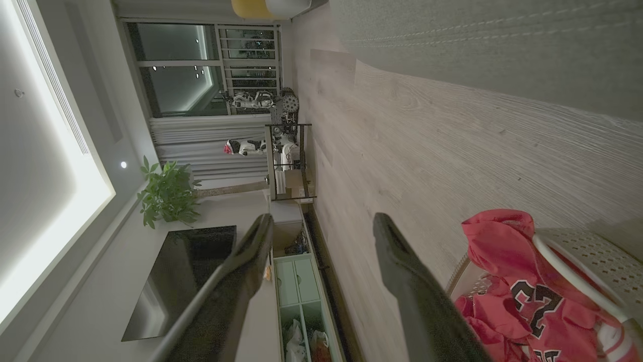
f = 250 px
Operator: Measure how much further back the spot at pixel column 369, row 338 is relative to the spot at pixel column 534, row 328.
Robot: 107 centimeters.
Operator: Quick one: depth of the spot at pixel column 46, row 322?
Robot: 197 centimeters.
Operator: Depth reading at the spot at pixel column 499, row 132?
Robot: 50 centimeters.
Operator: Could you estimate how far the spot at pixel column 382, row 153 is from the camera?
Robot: 103 centimeters.
